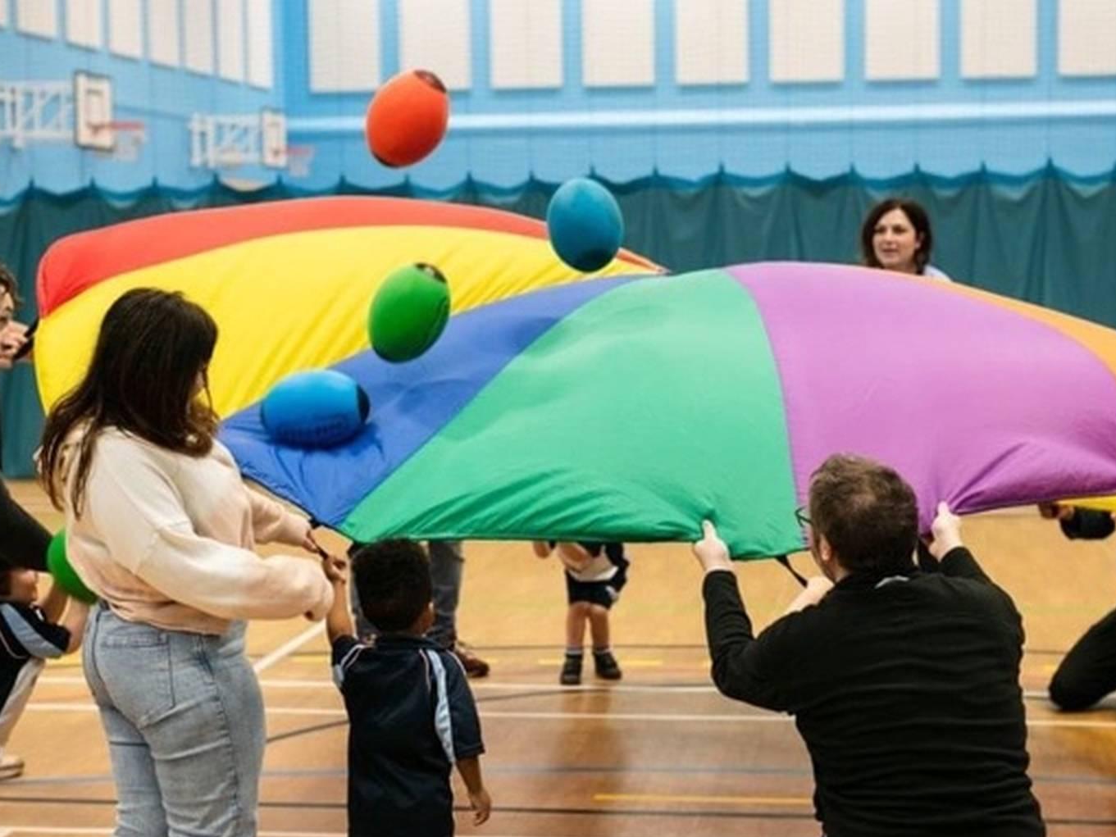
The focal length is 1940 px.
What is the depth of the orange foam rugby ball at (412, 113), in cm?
479.7
